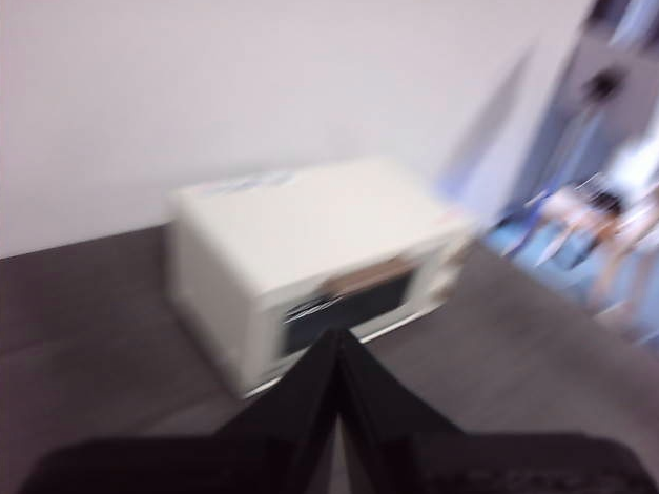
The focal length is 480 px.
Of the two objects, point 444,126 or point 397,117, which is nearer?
point 397,117

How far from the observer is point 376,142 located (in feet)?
3.588

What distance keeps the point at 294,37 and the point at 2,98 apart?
0.432 meters

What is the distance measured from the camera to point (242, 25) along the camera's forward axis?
729 mm

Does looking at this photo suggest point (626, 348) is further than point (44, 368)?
Yes

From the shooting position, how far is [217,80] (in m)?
0.756

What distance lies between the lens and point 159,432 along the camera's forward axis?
556 millimetres

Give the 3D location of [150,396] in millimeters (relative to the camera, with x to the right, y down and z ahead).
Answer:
(-219, 184, 591)

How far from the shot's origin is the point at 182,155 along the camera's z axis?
0.800m

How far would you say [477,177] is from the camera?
1.514 m

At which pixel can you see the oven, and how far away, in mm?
[309,263], 524 mm

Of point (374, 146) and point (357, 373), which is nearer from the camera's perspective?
point (357, 373)

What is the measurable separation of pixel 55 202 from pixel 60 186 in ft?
0.091

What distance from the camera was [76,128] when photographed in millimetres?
672

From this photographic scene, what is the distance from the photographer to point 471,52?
1113 mm

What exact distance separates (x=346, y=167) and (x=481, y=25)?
0.606 meters

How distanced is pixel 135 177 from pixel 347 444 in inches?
29.54

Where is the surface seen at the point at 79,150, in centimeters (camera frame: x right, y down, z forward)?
(-35.8, -13.8, 69.2)
